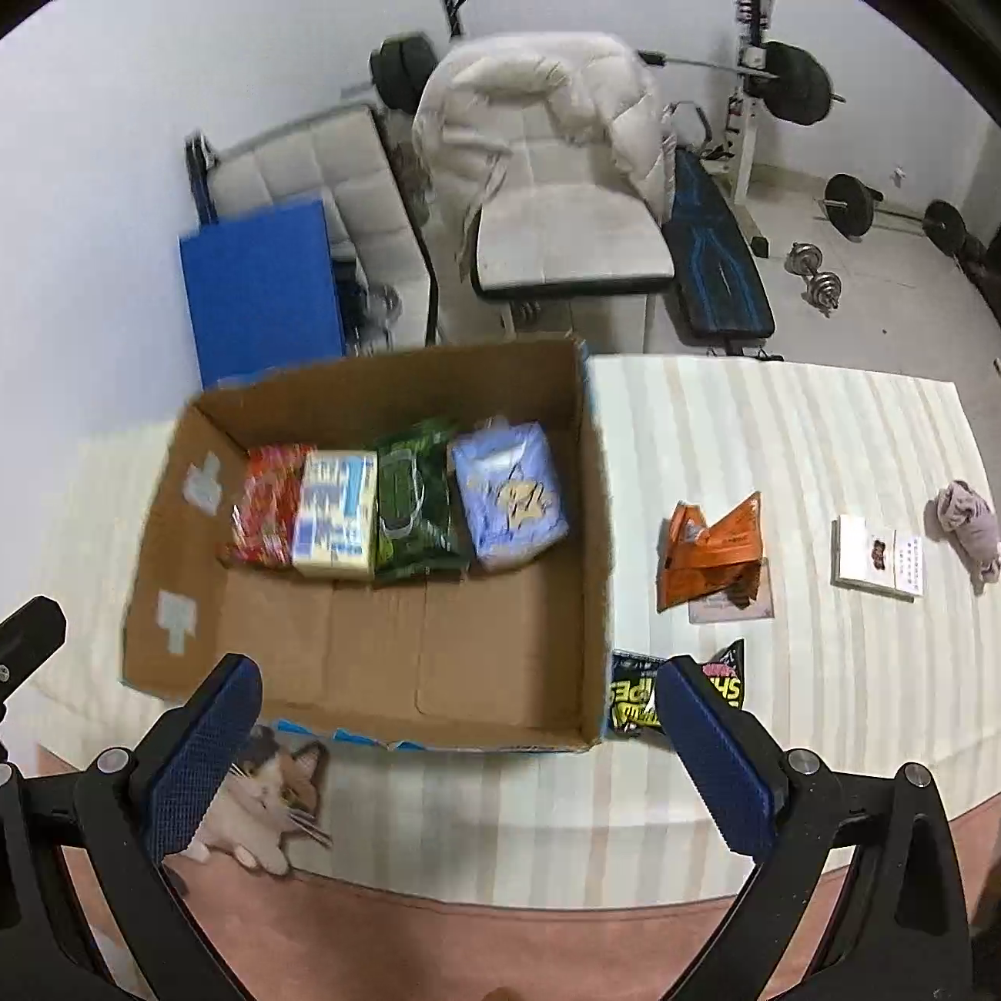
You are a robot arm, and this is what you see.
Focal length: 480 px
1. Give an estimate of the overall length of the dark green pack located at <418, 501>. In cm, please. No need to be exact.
Roughly 11cm.
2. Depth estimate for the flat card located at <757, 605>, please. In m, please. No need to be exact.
Its depth is about 0.31m.
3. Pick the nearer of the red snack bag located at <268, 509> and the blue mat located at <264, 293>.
Looks like the red snack bag.
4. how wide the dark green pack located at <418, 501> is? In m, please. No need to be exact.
About 0.06m.
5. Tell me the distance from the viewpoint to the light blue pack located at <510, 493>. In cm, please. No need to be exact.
Depth: 33cm.
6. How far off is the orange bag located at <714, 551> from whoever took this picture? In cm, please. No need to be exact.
Around 30cm.
